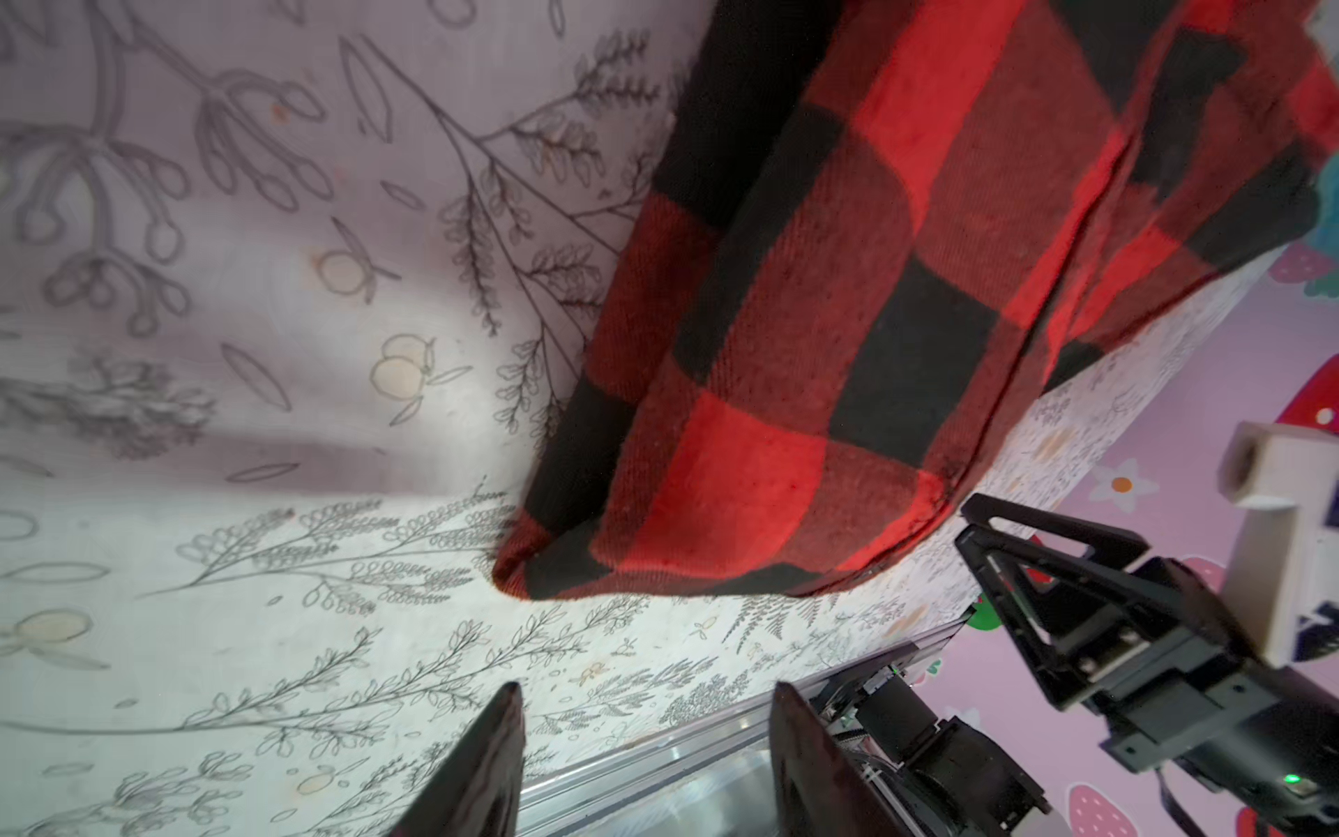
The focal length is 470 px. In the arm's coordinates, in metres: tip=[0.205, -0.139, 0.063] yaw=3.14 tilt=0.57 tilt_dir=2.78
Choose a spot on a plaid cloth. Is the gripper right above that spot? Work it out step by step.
Plaid cloth: at (955, 184)
Where the gripper would land: (578, 579)
Error right in the picture: about 0.079 m
Error up in the picture: about 0.079 m
Picture right, in the arm's axes = (cos(yaw), sin(yaw)) = (cos(3.14), sin(3.14)) = (-1.000, 0.002)
Picture up, in the arm's axes = (-sin(yaw), cos(yaw)) = (-0.002, -1.000)
Move = error right * picture right + error up * picture up = 0.079 * (-1.000, 0.002) + 0.079 * (-0.002, -1.000) = (-0.079, -0.079) m
New position = tip + move = (0.205, -0.139) + (-0.079, -0.079) = (0.126, -0.218) m
Distance to move = sqrt((-0.079)^2 + (-0.079)^2) = 0.112 m
Lined up (within 0.02 m)? 0.112 >= 0.02, so no
